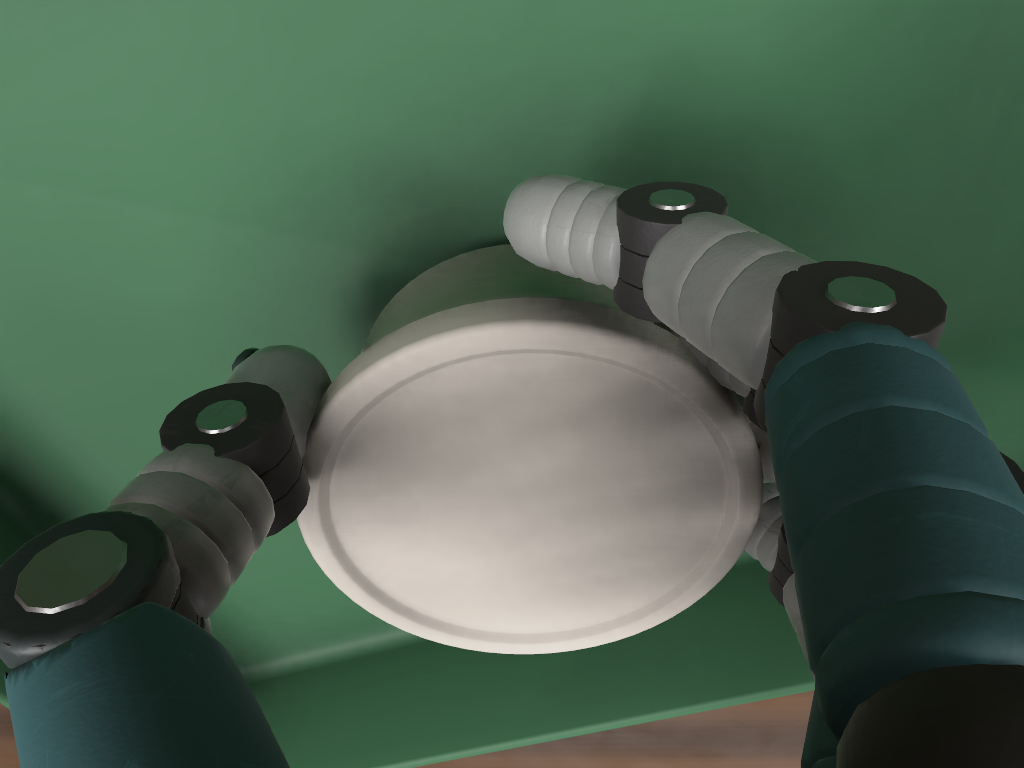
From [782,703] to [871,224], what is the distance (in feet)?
0.679

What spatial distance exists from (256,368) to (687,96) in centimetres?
10.0

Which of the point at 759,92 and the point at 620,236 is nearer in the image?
the point at 620,236

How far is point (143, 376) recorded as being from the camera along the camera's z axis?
0.612ft

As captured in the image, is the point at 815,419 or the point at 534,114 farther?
the point at 534,114

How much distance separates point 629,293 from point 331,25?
81 mm

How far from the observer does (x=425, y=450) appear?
0.443 ft

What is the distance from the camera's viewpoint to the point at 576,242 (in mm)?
109

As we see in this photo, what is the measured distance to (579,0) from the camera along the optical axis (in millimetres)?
133

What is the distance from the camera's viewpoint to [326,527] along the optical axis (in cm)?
14.6

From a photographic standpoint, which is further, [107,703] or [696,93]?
[696,93]

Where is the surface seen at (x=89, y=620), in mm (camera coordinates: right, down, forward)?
(-52, 29, 87)

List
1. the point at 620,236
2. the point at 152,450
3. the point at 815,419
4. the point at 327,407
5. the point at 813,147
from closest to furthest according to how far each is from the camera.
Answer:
the point at 815,419
the point at 620,236
the point at 327,407
the point at 813,147
the point at 152,450

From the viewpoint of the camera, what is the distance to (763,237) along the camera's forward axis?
9.3 centimetres

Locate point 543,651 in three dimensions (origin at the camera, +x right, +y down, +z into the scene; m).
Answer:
(0.008, 0.064, 0.171)

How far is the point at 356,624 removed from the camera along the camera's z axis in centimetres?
25.0

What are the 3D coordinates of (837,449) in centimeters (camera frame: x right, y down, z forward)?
(2.8, 0.6, 6.2)

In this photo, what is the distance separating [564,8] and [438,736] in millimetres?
199

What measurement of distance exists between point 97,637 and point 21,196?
11.8 cm

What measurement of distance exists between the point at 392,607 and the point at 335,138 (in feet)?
0.339

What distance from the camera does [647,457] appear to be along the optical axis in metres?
0.136

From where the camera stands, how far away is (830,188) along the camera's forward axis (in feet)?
0.502

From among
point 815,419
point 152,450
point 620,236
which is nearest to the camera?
point 815,419
